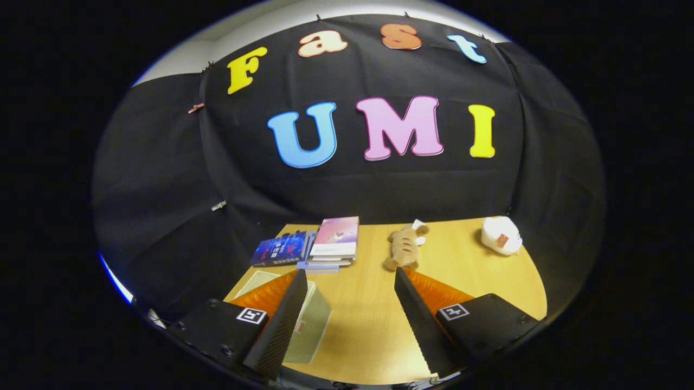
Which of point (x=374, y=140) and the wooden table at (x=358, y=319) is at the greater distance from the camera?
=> Farther: point (x=374, y=140)
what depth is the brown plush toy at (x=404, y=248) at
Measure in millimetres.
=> The brown plush toy at (x=404, y=248) sits about 570 mm away.
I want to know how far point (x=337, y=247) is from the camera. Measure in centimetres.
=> I'd estimate 59.3 cm.
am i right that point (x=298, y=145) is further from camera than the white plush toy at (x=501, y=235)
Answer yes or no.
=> yes
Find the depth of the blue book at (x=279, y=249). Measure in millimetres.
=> Estimated at 696 mm.
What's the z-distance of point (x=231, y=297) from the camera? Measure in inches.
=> I'd say 18.8 in.
